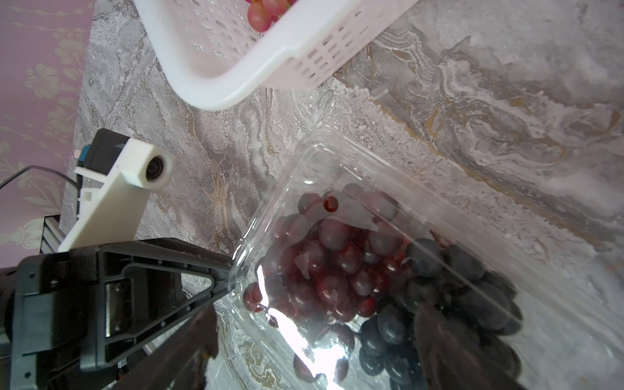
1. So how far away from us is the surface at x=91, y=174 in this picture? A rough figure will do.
Maybe 6 inches.
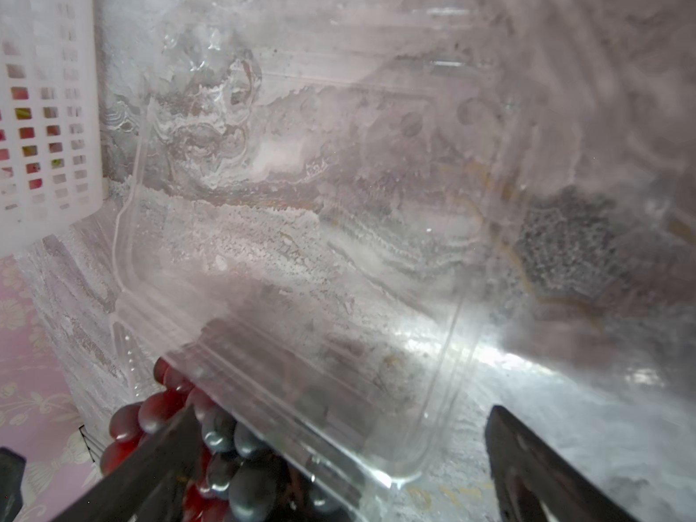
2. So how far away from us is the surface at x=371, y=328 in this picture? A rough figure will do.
Maybe 6 inches.
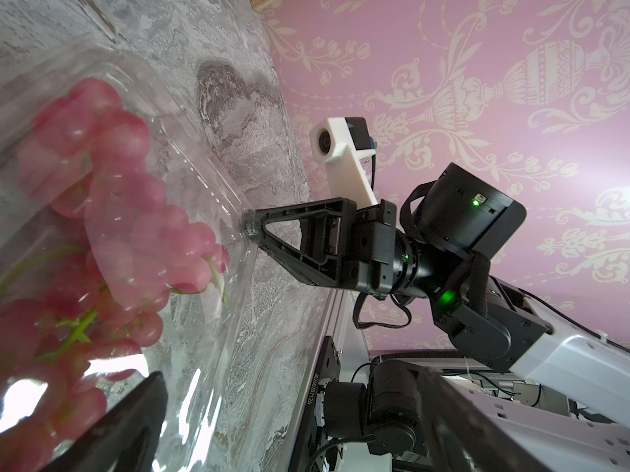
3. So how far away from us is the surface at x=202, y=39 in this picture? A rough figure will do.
Maybe 10 inches.
